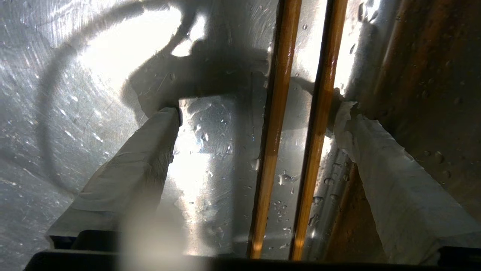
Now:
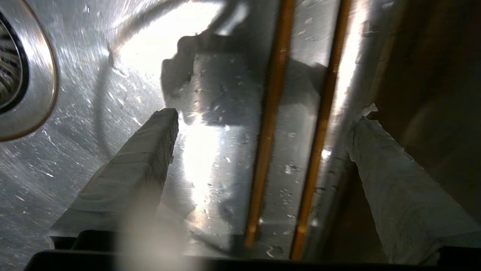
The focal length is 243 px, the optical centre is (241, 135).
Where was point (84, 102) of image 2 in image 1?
[24, 117]
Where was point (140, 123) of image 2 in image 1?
[101, 139]
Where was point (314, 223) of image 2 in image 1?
[312, 234]
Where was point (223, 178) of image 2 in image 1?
[207, 194]
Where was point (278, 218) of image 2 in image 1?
[273, 232]
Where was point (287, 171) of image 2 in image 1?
[280, 182]
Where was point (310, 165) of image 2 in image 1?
[307, 173]
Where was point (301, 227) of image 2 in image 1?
[298, 240]
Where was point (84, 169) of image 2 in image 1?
[37, 197]
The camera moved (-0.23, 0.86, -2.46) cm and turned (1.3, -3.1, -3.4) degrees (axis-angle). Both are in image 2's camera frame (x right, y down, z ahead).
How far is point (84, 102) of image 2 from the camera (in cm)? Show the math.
Same point in image 1: (24, 117)
Lens distortion: small
Without the rotation = (24, 117) rotated by (-1.3, 3.1, 3.4) degrees = (48, 111)
Shift in x = 48 - 84 = -36 px
Pixels from centre = 48 - 241 = -193 px
Depth = (focal length * move right - pixels from centre * move ahead) / shift = (243 * (-0.23) - (-193) * (-2.46)) / (-36) = (-55.89 - 474.78) / (-36) = -530.67 / (-36) = 14.7 cm
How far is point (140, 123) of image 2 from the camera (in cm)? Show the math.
Same point in image 1: (101, 139)
Lens distortion: small
Without the rotation = (101, 139) rotated by (-1.3, 3.1, 3.4) degrees = (118, 137)
Shift in x = 118 - 140 = -22 px
Pixels from centre = 118 - 241 = -123 px
Depth = (focal length * move right - pixels from centre * move ahead) / shift = (243 * (-0.23) - (-123) * (-2.46)) / (-22) = (-55.89 - 302.58) / (-22) = -358.47 / (-22) = 16.3 cm
